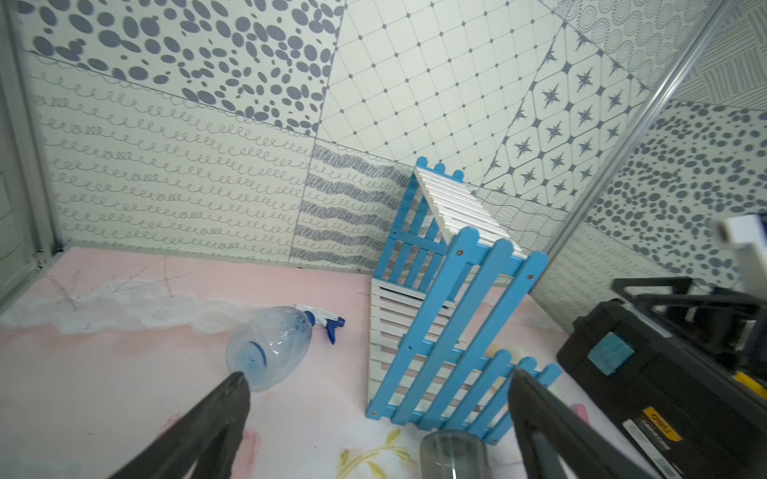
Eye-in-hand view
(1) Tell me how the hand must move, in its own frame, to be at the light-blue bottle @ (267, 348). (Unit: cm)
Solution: It's 13.4 cm to the left, 17.6 cm down and 17.0 cm forward.
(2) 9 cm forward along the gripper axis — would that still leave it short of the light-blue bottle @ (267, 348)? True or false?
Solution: True.
